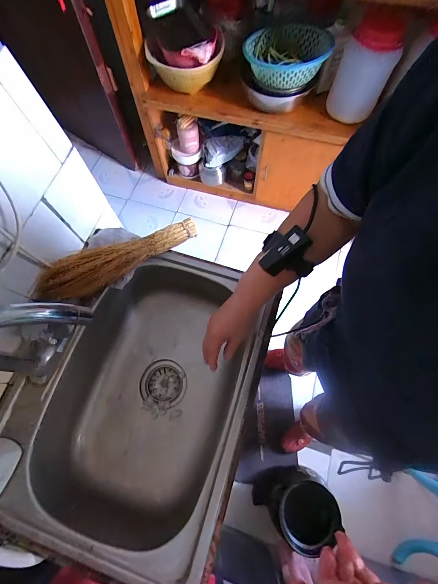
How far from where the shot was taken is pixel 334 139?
975mm

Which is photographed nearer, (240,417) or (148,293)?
(240,417)

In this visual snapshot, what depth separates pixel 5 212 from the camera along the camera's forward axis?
1.262 feet

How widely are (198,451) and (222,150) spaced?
120.5cm

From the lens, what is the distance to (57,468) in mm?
597

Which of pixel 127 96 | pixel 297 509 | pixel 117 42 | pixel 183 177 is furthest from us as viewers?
pixel 183 177

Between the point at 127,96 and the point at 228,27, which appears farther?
the point at 127,96

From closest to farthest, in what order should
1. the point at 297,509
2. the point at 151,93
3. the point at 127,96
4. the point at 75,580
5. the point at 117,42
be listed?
the point at 75,580, the point at 297,509, the point at 117,42, the point at 151,93, the point at 127,96

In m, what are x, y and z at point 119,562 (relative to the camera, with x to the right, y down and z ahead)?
(-0.150, 0.406, 0.402)

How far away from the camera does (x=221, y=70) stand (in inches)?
42.29

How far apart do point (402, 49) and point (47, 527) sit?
4.651 feet

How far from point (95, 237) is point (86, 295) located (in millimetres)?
132

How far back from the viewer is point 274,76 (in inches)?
34.99

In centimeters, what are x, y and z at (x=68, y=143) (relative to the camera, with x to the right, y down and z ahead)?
(-25.7, -25.3, 45.7)

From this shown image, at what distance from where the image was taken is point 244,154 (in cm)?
128.6

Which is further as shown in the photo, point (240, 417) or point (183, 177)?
point (183, 177)

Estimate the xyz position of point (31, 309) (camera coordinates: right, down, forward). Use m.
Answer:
(-0.196, 0.018, 0.280)

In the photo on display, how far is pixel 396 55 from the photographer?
803 mm

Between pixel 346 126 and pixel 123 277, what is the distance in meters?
0.949

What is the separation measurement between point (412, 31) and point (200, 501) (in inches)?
50.63

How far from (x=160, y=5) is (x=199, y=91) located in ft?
0.989

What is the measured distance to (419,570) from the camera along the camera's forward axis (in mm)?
845

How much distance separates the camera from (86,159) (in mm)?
1432
